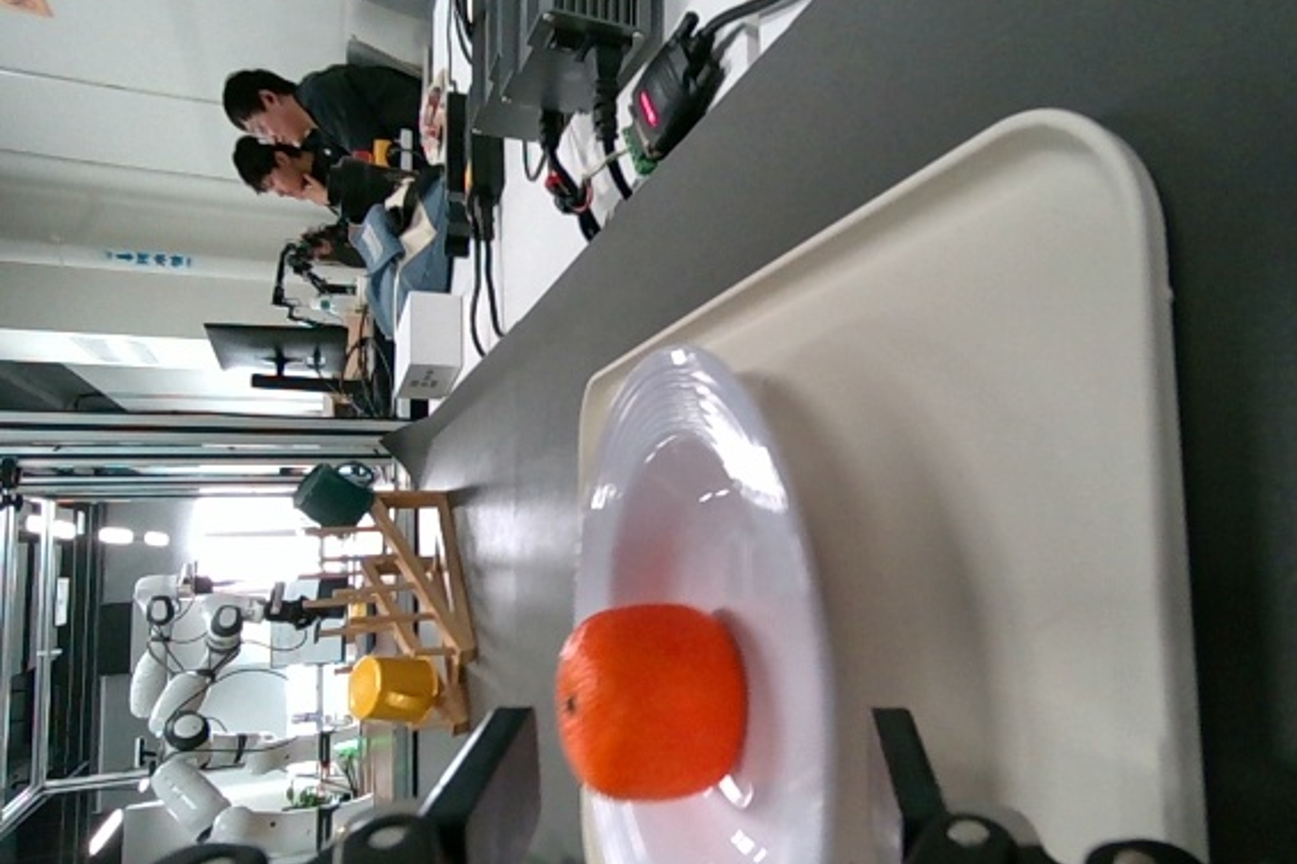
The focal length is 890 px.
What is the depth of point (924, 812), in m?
0.12
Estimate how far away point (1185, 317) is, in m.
0.16
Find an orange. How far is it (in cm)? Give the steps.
Position in the image: (649, 679)
Endpoints: (651, 606), (651, 798)
Span in pixels = 798 - 606 = 192 px
Physical span: about 6.5 cm
Distance from the camera = focal length * physical span / span in pixels = 890 * 6.5 / 192 = 30.1 cm
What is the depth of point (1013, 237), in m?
0.20
